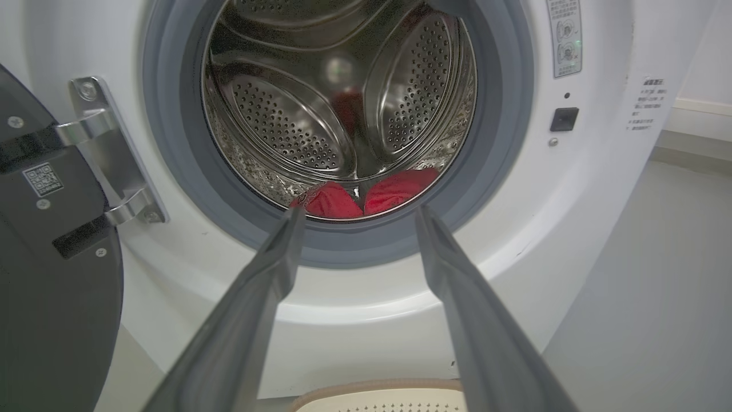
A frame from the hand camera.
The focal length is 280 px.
Pixel (620, 35) lies at roughly 21.6 cm from the camera.
The distance between the camera and pixel (331, 262) comes out to 34.5 cm.
In this image, the depth of pixel (347, 371) is roughly 44.8 cm.
The Euclidean distance from pixel (511, 243) to pixel (347, 371) measures 32.1 cm.
The camera is separated from pixel (492, 195) by 31.0 cm.
